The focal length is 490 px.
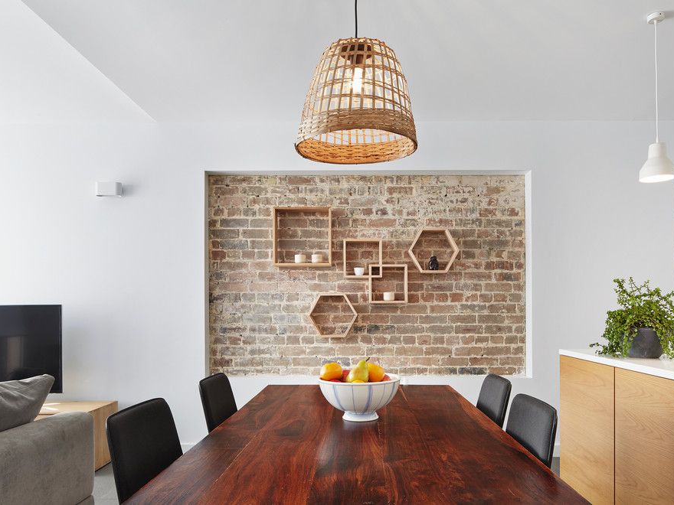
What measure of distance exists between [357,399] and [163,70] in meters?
2.40

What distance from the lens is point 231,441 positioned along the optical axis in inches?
63.8

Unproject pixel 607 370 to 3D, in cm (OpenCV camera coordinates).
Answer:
(131, 57, 233)

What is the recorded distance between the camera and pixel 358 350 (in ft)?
13.1

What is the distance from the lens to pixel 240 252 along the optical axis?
4.06m

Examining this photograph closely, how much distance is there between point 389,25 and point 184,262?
2410 millimetres

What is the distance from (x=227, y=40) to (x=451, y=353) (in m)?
2.81

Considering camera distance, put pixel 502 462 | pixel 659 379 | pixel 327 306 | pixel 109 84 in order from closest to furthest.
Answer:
pixel 502 462
pixel 659 379
pixel 109 84
pixel 327 306

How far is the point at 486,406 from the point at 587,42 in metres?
2.00

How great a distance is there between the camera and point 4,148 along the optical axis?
13.2ft

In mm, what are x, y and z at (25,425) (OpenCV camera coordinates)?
(-1347, 748, 2167)

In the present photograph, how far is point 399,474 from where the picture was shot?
1.28m

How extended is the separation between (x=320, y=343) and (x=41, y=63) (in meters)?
2.72

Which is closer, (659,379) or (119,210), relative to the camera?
(659,379)

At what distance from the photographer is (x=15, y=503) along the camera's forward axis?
194 cm

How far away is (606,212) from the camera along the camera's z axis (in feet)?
12.6

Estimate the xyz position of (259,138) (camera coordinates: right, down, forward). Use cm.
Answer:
(-62, -92, 397)

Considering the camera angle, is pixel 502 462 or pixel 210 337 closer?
pixel 502 462

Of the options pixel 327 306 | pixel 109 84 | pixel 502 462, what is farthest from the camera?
pixel 327 306

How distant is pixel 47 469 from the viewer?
2134mm

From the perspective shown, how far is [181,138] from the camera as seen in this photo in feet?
13.1

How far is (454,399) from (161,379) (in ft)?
8.42

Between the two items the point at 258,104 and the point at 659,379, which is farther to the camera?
the point at 258,104
